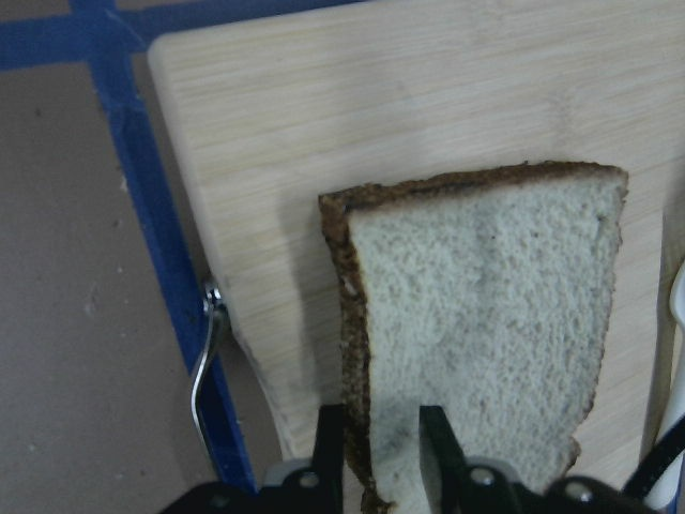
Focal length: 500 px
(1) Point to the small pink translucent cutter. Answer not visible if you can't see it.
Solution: not visible
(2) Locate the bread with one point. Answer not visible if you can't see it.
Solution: <482, 320>
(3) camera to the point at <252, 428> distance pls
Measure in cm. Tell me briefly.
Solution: 16.2 cm.
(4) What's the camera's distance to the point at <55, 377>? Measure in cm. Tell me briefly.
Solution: 13.5 cm, roughly.
